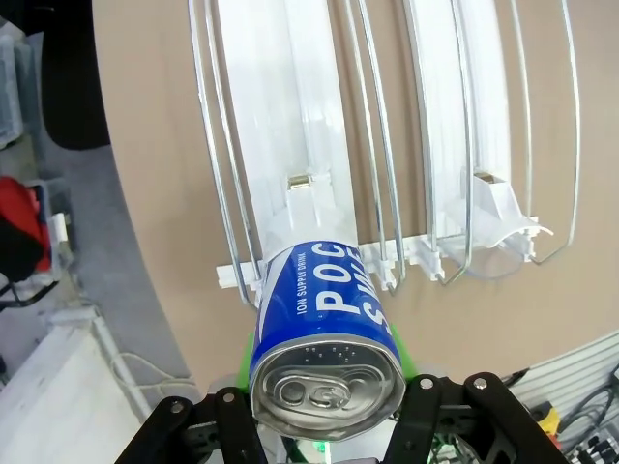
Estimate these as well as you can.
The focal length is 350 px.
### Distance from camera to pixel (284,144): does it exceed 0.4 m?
No

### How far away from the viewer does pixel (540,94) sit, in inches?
8.0 in

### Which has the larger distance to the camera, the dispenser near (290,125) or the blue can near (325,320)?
The dispenser

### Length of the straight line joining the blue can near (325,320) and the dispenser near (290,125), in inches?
5.5 in

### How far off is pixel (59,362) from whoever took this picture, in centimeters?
107.6 cm

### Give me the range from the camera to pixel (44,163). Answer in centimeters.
105.5 cm

